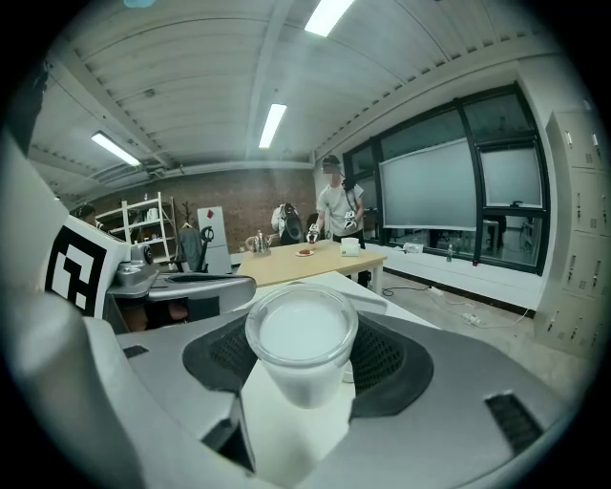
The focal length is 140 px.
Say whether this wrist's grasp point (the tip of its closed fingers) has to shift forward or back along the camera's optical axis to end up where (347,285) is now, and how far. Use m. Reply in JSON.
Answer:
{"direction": "forward", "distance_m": 0.462}

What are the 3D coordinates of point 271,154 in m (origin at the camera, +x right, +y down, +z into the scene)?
(-0.868, -2.216, 3.322)

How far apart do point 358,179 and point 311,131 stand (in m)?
1.43

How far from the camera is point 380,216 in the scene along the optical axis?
2549 mm

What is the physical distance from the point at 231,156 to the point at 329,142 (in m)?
2.40

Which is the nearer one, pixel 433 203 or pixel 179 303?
pixel 179 303

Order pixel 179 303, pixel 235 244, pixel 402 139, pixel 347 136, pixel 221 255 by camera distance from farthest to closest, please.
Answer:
pixel 235 244
pixel 221 255
pixel 347 136
pixel 402 139
pixel 179 303

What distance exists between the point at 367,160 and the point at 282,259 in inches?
109.97

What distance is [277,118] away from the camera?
160.7 cm

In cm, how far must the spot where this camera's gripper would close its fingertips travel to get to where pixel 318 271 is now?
68.9

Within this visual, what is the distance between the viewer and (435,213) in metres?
1.66

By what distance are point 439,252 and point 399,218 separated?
0.88 m

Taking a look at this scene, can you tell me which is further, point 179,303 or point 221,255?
point 221,255

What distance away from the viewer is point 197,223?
2699 mm

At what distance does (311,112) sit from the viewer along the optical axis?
194.0 centimetres

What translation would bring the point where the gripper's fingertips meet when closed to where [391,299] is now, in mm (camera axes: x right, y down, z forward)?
(1073, 673, 1445)

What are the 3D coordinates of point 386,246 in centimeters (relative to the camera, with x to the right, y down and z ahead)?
(149.6, 11.6, 246.6)

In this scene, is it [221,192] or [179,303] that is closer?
[179,303]

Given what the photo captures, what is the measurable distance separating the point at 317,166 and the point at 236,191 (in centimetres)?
227.7

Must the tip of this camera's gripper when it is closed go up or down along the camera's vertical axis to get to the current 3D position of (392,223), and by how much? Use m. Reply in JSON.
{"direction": "up", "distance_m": 0.359}

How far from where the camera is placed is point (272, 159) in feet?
10.94

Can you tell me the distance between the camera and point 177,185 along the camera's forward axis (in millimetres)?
2662

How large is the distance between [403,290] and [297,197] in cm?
330.6

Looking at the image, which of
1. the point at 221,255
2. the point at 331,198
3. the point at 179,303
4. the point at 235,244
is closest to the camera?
the point at 179,303

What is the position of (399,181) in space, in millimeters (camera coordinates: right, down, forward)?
(1601, -1000, 2101)

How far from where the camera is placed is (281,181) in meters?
3.67

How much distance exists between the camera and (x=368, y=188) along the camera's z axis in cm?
275.9
